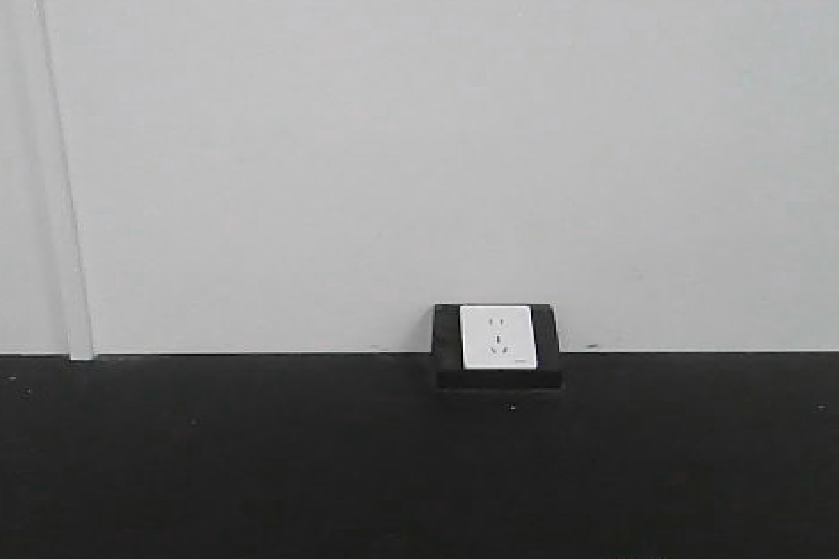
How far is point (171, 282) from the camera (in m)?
1.060
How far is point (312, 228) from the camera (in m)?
1.038
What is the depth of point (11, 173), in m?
1.012
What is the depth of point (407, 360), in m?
1.101
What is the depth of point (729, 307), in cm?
109.7
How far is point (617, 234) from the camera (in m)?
1.041
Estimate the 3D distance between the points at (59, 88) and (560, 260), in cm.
60.4
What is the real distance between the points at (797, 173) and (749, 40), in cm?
17.3
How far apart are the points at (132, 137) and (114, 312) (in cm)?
22.1
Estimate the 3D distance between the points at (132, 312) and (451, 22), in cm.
50.7
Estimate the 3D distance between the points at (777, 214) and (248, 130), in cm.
62.8
